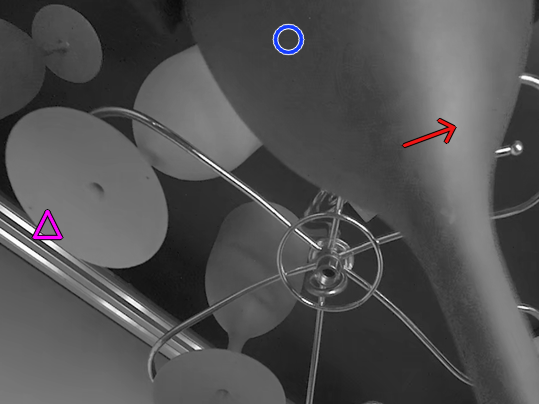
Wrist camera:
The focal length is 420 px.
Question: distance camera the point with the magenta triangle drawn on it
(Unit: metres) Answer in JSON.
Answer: {"value_m": 0.239}

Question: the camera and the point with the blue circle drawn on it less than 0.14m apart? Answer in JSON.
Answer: {"value": true}

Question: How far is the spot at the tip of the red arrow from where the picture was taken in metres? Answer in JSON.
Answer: {"value_m": 0.064}

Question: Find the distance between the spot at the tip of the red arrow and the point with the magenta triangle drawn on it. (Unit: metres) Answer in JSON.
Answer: {"value_m": 0.223}

